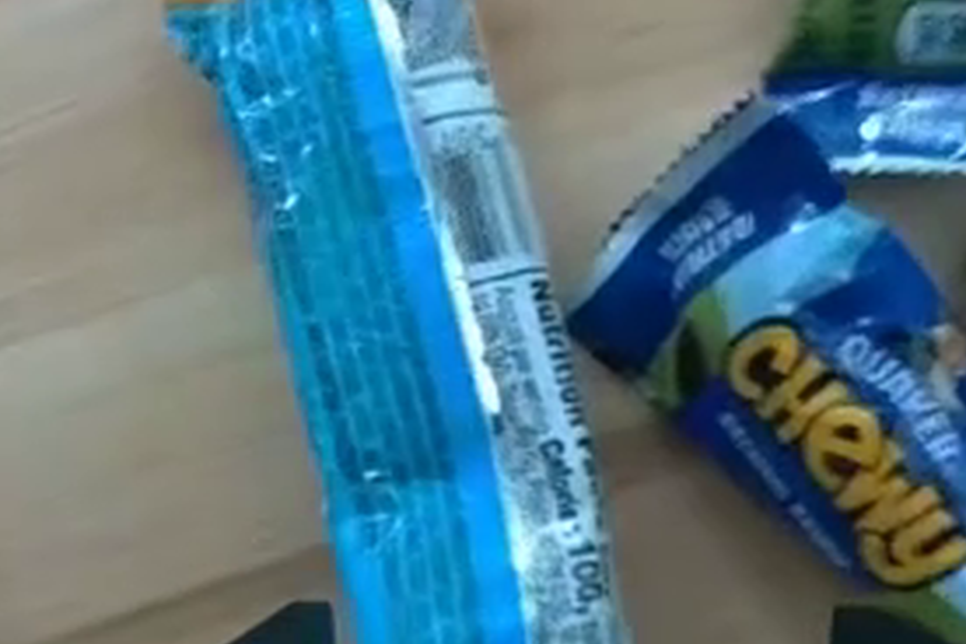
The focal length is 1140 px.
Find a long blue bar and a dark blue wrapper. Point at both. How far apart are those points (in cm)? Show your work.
Long blue bar: pixel (442, 603), depth ~ 12.7 cm
Dark blue wrapper: pixel (838, 390), depth ~ 12.1 cm
Difference in the image plane ~ 4.9 cm
Depth difference = 12.7 - 12.1 = 0.6 cm
Distance = sqrt(difference in the image plane**2 + depth difference**2) = sqrt(4.9**2 + 0.6**2) = 4.9 cm
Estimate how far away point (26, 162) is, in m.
0.148
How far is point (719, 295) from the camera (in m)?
0.126
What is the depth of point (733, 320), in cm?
12.5
